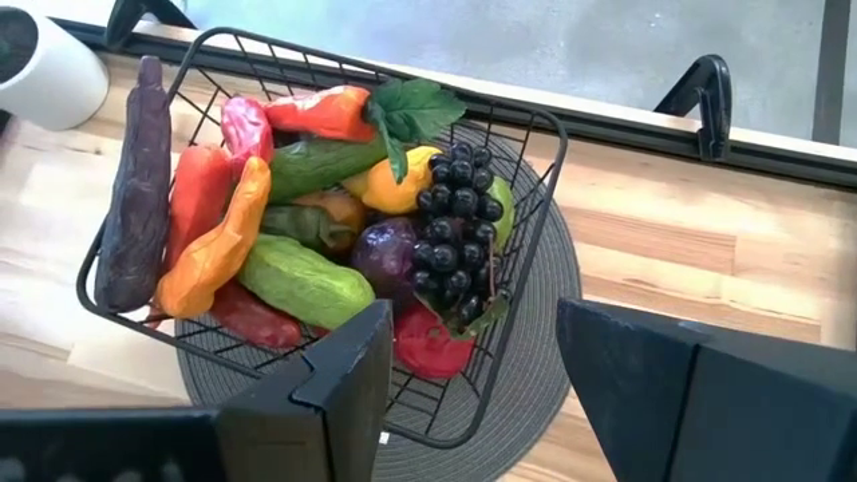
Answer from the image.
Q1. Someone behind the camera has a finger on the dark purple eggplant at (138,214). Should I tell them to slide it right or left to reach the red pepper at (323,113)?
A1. right

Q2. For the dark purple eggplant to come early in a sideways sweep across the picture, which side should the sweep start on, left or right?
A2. left

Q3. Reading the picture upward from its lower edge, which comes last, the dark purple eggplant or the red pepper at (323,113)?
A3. the red pepper

